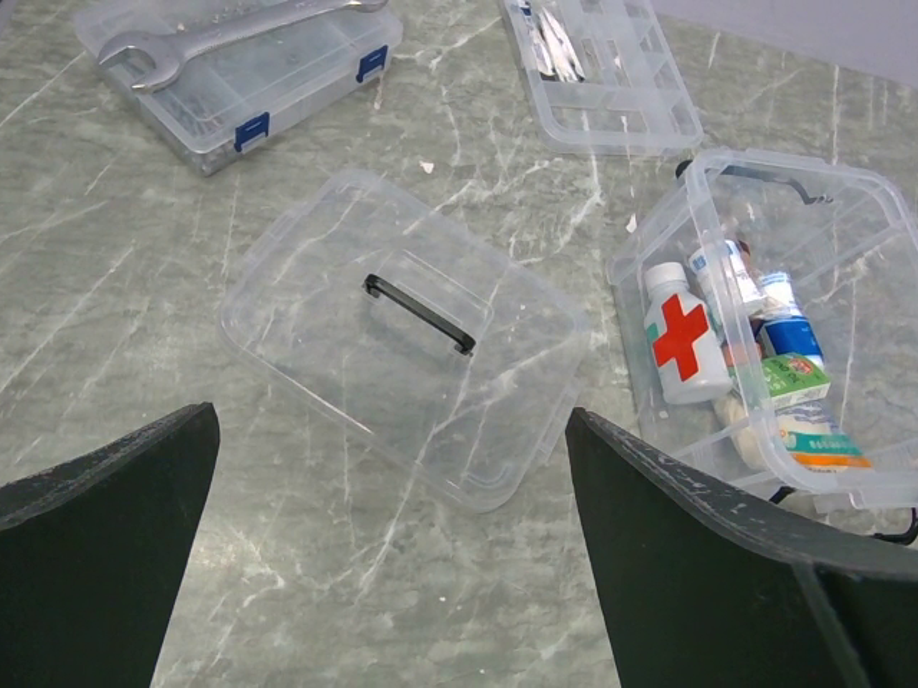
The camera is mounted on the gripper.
Which of the red cross or the spanner would a right-to-left scan of the image pass over first? The red cross
Moving the spanner away from the photo's centre by pulling: which side is the puller on, left or right? Left
Which way would a fan aimed from the red cross at the lid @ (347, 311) push the air, right or left as seen by the camera? Left
If the gripper must move away from the lid, should it shift right or left in this view? Right
